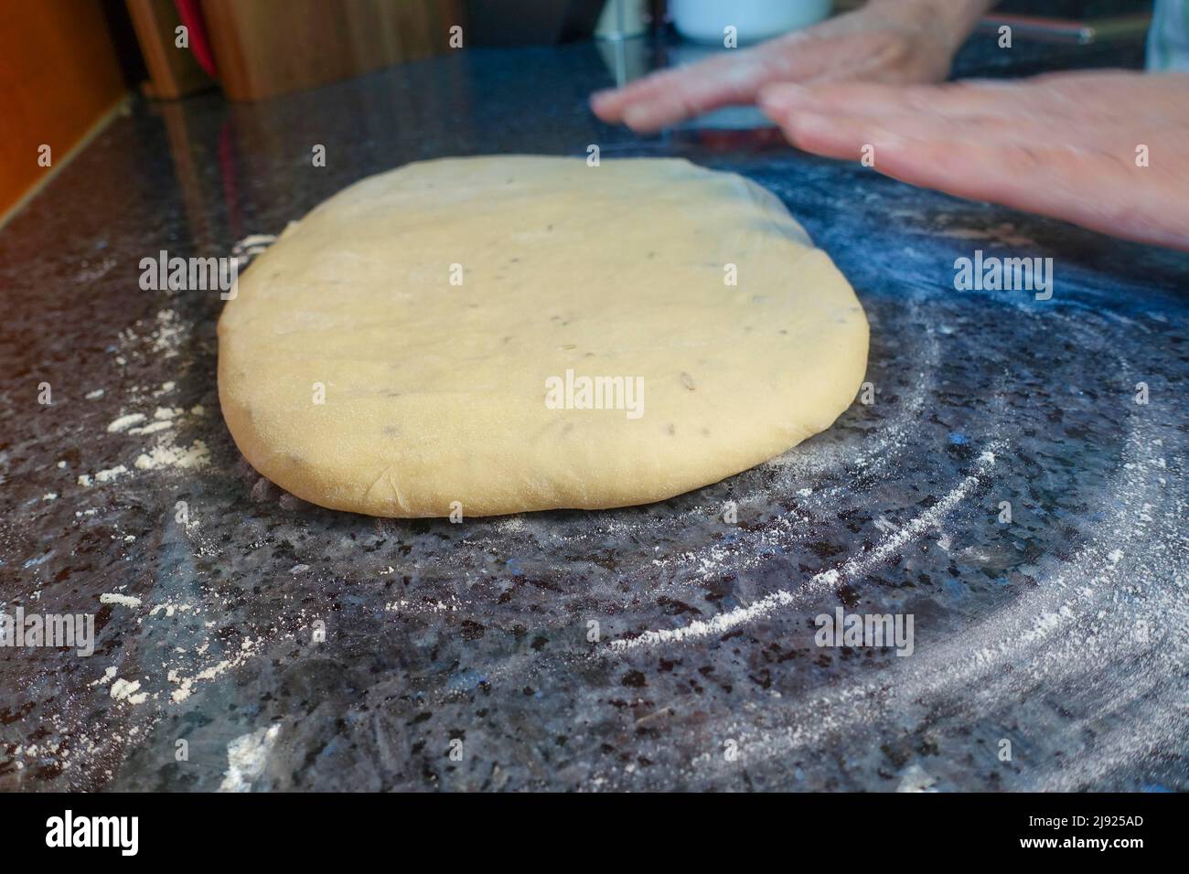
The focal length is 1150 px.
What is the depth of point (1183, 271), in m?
0.527
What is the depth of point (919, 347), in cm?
49.3
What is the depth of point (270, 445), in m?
0.428
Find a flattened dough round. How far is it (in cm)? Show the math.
Location: (528, 332)
Opposite edges: (219, 360), (861, 313)
Apparent size = sqrt((861 - 219)^2 + (360 - 313)^2) = 644 px
Physical size ≈ 26.0 cm
Distance = focal length * physical size / apparent size = 1150 * 26.0 / 644 = 46.4 cm
